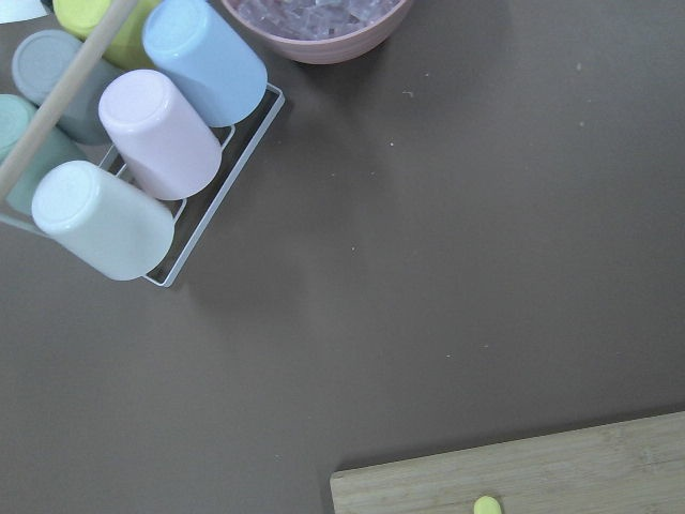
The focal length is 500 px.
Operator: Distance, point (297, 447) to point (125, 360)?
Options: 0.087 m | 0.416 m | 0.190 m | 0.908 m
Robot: 0.190 m
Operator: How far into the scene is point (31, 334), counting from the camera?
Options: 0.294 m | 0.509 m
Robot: 0.509 m
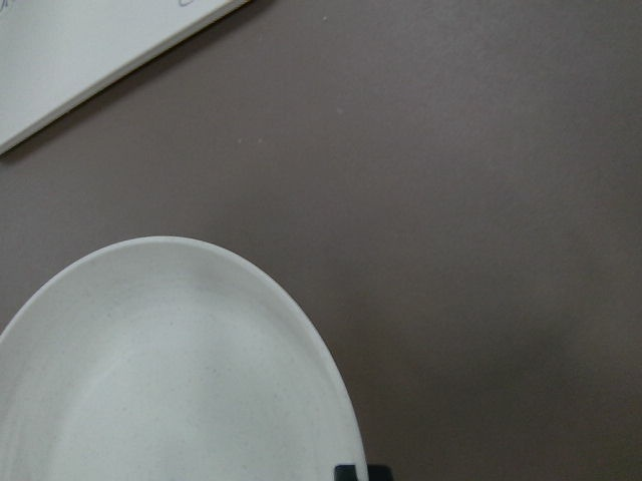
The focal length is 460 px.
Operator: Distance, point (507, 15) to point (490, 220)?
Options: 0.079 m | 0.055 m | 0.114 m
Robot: 0.114 m
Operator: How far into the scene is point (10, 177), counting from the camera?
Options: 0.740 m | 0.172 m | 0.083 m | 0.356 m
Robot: 0.356 m
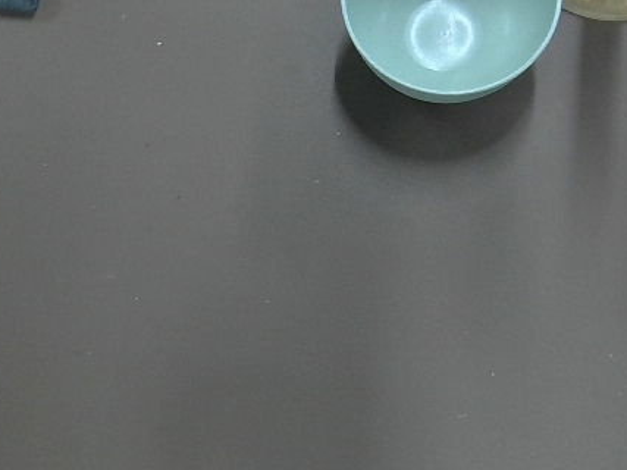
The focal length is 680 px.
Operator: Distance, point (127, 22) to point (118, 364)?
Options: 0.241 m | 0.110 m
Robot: 0.241 m
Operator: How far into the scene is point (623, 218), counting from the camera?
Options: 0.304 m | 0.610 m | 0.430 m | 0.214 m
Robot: 0.430 m
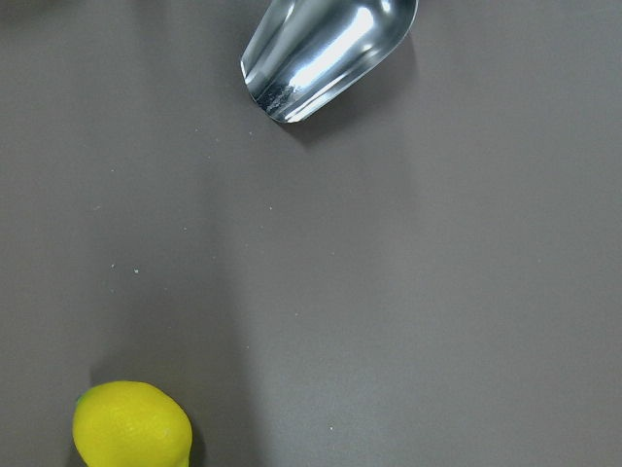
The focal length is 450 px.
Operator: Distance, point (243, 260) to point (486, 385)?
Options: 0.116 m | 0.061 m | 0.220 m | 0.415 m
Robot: 0.220 m
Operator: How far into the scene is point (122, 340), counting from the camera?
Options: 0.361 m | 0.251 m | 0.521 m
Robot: 0.361 m
